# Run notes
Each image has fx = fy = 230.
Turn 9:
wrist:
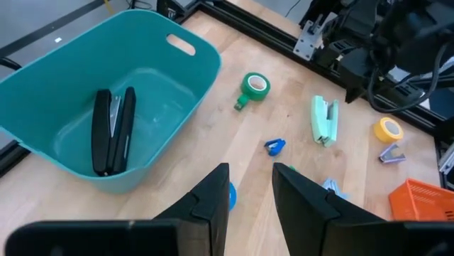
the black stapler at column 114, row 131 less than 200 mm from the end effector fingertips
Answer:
no
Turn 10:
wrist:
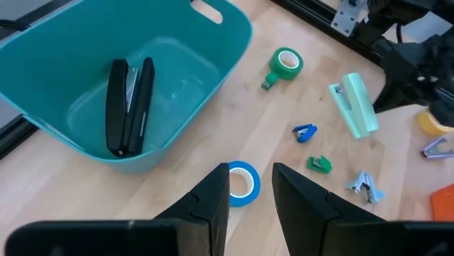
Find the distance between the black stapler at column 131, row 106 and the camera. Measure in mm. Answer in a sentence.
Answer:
The range from the camera to the black stapler at column 131, row 106 is 324 mm.
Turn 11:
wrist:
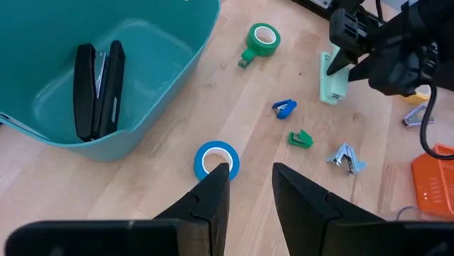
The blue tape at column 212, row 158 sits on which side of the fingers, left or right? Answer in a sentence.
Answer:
With the gripper as reference, the blue tape at column 212, row 158 sits to the left.
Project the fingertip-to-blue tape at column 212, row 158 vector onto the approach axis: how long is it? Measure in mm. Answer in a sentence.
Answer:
The blue tape at column 212, row 158 lies ahead of the gripper tips, along the gripper axis, by 200 mm.
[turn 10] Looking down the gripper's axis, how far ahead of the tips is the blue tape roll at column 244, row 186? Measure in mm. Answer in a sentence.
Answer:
The along-axis distance from the fingertips to the blue tape roll at column 244, row 186 works out to 190 mm.
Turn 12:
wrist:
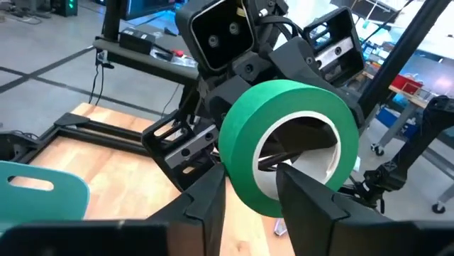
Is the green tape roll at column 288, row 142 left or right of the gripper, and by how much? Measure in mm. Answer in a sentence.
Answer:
Laterally, the green tape roll at column 288, row 142 lies away from the gripper tips by 21 mm right.
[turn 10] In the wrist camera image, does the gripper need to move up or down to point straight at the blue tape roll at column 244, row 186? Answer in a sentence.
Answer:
Pointing the TCP at the blue tape roll at column 244, row 186 means moving it in the image down.
